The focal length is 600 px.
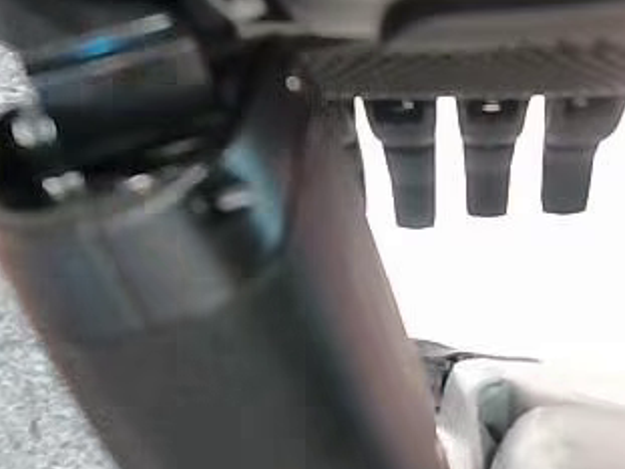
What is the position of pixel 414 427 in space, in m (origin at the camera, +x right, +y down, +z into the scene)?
(0.011, 0.021, 0.063)

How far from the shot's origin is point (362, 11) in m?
0.062

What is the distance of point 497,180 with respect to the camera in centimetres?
16.0

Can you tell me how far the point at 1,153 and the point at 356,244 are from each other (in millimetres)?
39

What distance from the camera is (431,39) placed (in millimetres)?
65

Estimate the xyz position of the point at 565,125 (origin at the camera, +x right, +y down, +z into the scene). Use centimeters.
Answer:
(5.5, -2.4, 12.5)

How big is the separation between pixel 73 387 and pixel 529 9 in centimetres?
6.6

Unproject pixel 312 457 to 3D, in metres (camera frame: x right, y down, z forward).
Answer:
(0.000, 0.028, 0.076)

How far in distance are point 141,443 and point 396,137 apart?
0.281 ft

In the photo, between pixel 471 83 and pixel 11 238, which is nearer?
pixel 11 238

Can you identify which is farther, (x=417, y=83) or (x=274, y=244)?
(x=417, y=83)

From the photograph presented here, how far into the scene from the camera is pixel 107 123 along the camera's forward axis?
0.066 m

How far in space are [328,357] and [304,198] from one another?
0.062ft

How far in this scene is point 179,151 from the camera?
0.065 meters

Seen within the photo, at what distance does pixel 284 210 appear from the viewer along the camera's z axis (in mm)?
67

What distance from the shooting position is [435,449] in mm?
74

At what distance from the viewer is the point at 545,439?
0.067 m

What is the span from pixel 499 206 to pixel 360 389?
117mm

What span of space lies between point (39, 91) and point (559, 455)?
6.6 centimetres

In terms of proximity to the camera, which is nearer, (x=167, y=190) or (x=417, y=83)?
(x=167, y=190)

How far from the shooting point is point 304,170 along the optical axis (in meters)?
0.072
